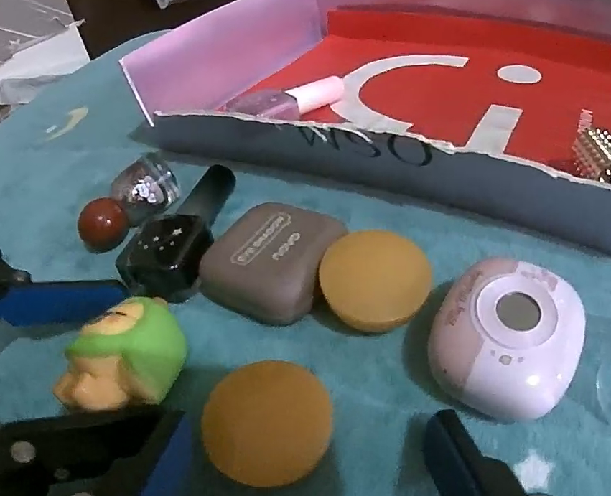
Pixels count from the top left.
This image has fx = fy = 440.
From where the picture was taken, the spot at x=407, y=356 is about 5 inches away.
In this image, the depth of the spot at x=548, y=371 is roughly 4 inches.
The camera sees the spot at x=606, y=288 at a depth of 5 inches.
The distance separating the spot at x=27, y=36 and the spot at x=572, y=303 is roughly 35 inches.
